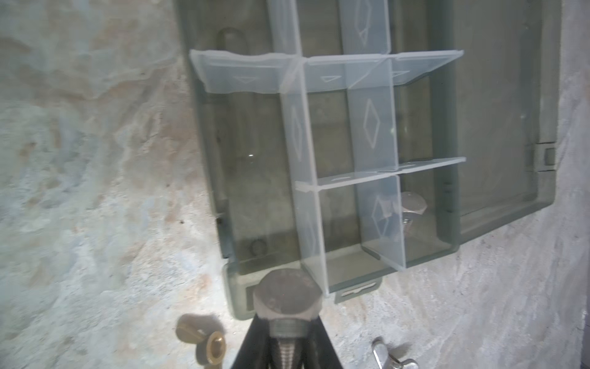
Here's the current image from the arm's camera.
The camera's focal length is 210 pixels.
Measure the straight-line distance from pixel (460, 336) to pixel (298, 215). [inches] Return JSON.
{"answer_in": 10.7}
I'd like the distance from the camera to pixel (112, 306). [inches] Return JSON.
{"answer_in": 6.3}
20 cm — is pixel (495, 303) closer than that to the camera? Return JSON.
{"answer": false}
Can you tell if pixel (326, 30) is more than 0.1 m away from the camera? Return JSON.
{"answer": true}
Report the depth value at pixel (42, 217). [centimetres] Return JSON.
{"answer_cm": 14.4}
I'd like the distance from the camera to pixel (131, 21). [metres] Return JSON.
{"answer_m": 0.146}
